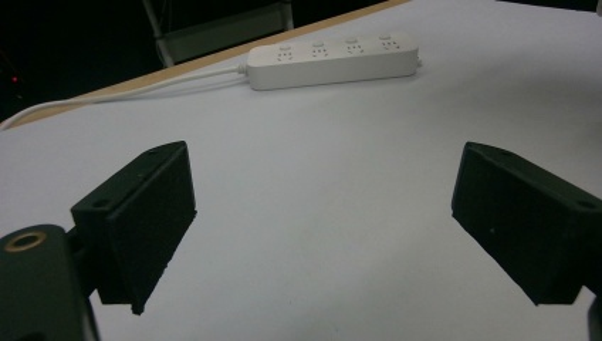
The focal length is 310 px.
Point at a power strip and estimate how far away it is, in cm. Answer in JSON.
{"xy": [357, 58], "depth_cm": 35.7}
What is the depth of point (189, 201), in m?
0.093
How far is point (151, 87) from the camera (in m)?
0.417
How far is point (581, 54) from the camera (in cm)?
37.4
